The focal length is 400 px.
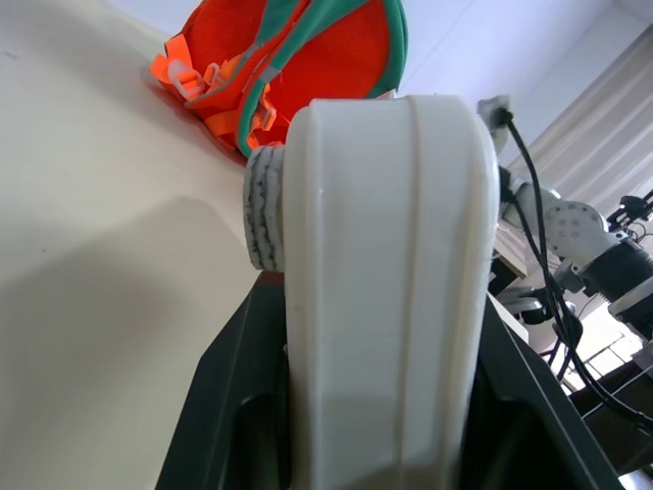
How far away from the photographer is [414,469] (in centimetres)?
6.0

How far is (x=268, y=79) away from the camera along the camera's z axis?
0.37 m

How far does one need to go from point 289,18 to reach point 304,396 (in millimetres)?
377

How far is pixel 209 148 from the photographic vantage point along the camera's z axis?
0.37m

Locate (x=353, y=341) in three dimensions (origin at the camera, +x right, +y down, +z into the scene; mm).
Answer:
(4, 14, 59)

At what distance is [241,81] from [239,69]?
1.0cm

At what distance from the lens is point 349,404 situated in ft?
0.19

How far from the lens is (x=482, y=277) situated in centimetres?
5.9

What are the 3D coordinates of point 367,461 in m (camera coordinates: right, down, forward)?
(0.006, 0.032, 0.060)

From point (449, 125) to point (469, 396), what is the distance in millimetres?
41

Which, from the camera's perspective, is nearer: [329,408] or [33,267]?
[329,408]

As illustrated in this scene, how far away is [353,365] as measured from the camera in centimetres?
5.9

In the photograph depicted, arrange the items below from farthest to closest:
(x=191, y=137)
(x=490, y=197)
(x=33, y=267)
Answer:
1. (x=191, y=137)
2. (x=33, y=267)
3. (x=490, y=197)

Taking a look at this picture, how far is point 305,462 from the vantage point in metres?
0.06

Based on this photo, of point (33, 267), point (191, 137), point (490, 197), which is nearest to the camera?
point (490, 197)

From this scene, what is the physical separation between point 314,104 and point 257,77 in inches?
13.37

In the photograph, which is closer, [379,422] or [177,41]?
[379,422]

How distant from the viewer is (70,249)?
0.600 ft

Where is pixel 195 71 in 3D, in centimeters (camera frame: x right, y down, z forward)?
(-13.5, -18.0, 41.3)

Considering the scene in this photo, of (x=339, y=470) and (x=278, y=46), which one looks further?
(x=278, y=46)

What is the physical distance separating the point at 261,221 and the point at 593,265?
46.5 cm

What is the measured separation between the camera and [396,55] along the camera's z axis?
41.5cm
